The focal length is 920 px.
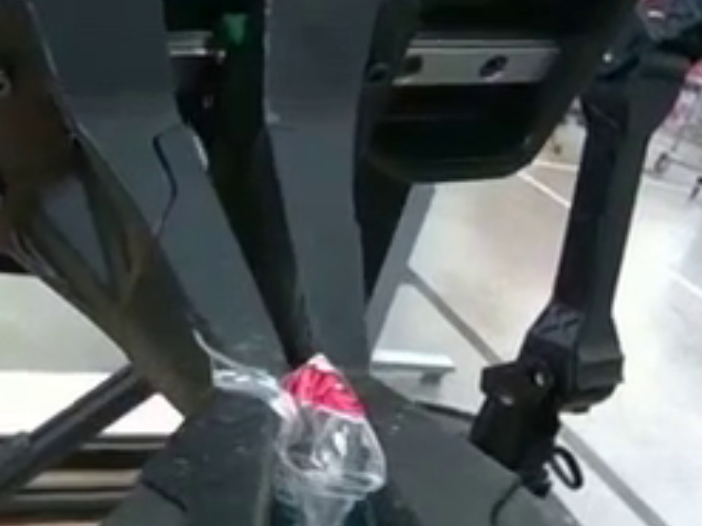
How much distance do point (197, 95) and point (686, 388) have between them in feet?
11.124

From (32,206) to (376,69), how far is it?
0.062m

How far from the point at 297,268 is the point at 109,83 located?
3.7 centimetres

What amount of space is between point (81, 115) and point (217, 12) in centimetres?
4.6

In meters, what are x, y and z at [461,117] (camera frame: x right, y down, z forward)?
(0.024, -0.032, 0.209)

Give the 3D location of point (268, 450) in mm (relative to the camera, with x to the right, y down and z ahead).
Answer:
(-8, 18, 87)

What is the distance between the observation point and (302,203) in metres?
0.134

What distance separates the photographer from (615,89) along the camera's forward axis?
0.677 m

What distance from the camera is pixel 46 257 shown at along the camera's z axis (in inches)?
5.86

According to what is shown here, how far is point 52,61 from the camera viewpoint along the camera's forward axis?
12.4 centimetres

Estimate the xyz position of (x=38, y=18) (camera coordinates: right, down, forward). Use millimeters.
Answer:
(-44, -34, 123)

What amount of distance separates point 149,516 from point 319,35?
0.096m

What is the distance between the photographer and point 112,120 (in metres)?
0.126

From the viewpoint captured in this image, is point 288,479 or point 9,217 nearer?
point 288,479

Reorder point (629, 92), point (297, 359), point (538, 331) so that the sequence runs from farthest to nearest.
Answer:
point (538, 331) > point (629, 92) > point (297, 359)

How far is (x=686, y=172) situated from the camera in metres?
5.317

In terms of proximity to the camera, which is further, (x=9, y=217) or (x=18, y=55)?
(x=9, y=217)

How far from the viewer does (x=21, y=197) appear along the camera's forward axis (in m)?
0.146

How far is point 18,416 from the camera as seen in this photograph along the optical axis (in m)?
0.698

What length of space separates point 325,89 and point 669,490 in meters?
2.737

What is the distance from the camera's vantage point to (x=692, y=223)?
200.29 inches

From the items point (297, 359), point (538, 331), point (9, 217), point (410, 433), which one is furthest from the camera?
point (538, 331)

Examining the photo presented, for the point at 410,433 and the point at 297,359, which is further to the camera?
the point at 297,359
